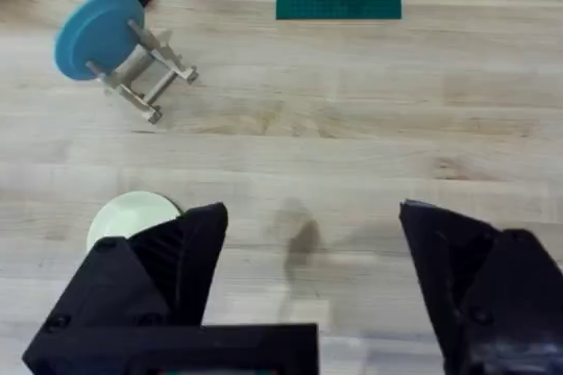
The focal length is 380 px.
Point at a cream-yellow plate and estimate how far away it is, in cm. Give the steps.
Pixel: (129, 221)
Edges: (89, 230), (167, 198)
Size in pixels = √((167 − 89)² + (230 − 198)²) = 84 px
Physical size ≈ 9.8 cm
Distance from the camera = focal length × physical size ÷ size in pixels = 380 × 9.8 ÷ 84 = 44.3 cm
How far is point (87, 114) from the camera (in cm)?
47.5
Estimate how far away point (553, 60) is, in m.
0.47
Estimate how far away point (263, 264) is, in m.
0.43
